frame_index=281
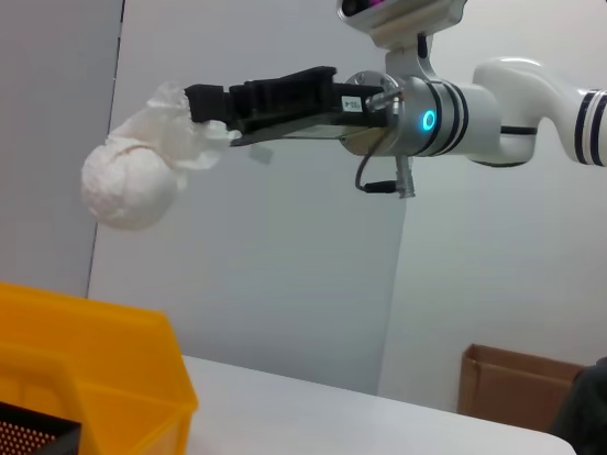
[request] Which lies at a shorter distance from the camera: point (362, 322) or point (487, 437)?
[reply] point (487, 437)
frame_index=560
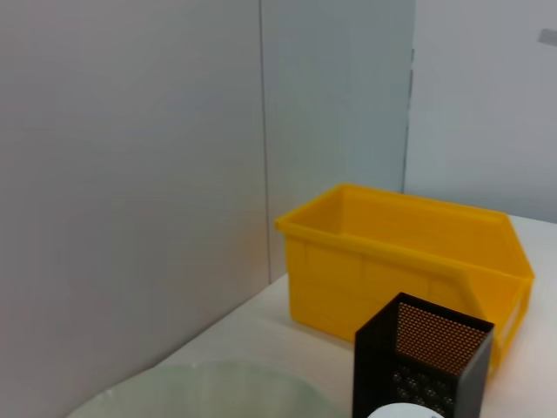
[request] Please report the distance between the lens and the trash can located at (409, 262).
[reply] 45 cm
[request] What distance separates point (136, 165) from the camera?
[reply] 44 cm
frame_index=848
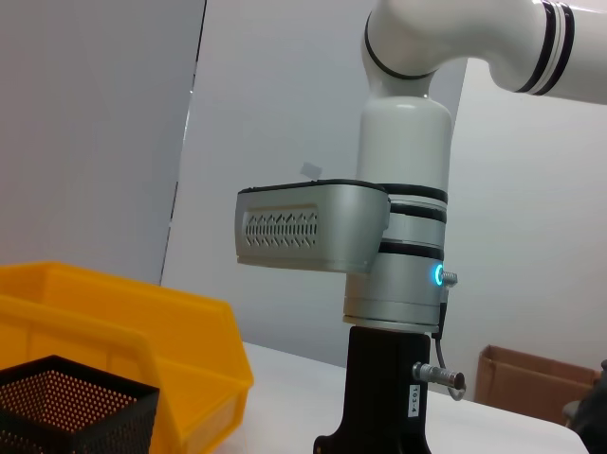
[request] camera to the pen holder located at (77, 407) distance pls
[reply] 32 cm
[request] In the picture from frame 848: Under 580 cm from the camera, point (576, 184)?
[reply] yep
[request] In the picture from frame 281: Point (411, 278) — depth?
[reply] 303 cm
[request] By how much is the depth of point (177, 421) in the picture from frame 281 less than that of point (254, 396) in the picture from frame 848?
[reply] 17 cm
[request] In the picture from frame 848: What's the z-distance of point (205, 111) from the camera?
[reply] 88 cm
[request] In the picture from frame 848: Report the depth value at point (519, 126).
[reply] 284 cm
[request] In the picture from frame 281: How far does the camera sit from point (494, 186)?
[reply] 300 cm
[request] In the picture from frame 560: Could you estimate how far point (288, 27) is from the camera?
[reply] 58 cm
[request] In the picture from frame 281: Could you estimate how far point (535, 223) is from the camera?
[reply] 301 cm
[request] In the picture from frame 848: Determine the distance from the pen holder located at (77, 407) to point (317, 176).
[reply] 60 cm
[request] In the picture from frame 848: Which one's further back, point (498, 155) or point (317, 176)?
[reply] point (498, 155)
